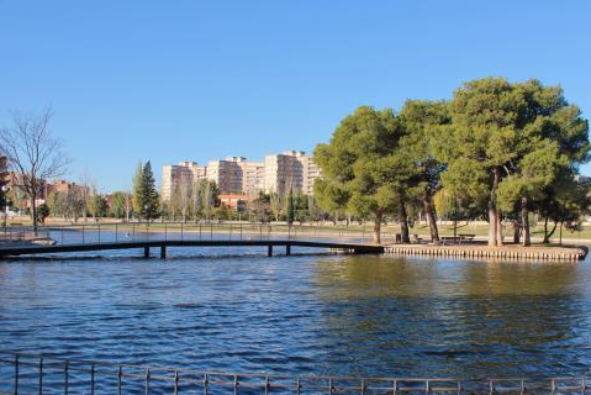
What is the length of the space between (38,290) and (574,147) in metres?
43.2

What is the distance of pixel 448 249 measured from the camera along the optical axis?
172 ft

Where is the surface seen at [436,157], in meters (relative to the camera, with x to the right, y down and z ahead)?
(11.86, -3.37, 51.75)

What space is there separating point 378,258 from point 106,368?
38.1 metres

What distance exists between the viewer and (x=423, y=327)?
1939 centimetres

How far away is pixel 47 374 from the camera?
43.5 ft

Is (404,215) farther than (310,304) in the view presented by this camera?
Yes

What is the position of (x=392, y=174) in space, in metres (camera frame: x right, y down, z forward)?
(8.78, -2.04, 55.41)

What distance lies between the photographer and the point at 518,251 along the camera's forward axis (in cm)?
5029

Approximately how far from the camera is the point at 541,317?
2156cm

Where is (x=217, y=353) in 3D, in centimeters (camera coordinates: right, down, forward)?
(-198, 400, 1589)

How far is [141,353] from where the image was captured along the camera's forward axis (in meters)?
15.7

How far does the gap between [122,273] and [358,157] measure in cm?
2806

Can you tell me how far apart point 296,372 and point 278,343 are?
10.4 ft

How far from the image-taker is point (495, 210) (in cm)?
5271

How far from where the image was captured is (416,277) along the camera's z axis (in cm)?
3537

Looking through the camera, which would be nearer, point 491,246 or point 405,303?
point 405,303

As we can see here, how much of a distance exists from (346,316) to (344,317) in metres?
0.29

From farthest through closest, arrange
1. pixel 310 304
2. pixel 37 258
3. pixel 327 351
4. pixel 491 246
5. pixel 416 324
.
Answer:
pixel 491 246 > pixel 37 258 > pixel 310 304 > pixel 416 324 > pixel 327 351

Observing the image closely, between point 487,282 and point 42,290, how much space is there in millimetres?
22129

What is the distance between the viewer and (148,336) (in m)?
18.0

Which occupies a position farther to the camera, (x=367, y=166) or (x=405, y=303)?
(x=367, y=166)

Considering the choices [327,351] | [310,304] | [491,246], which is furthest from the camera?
[491,246]
